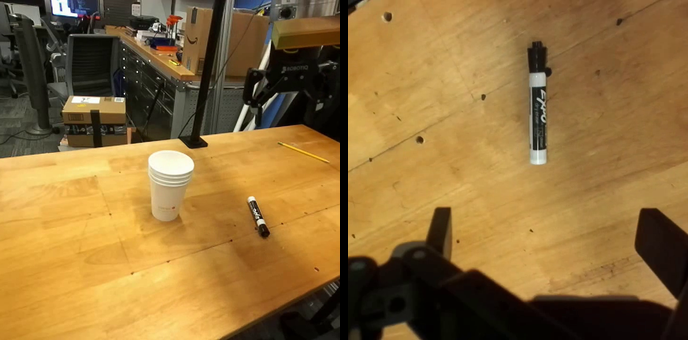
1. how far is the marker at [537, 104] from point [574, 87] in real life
About 4.1 centimetres.
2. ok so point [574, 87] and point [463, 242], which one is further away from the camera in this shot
Point [463, 242].
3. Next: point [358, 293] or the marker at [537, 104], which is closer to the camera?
Point [358, 293].
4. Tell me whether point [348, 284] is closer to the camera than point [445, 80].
Yes.
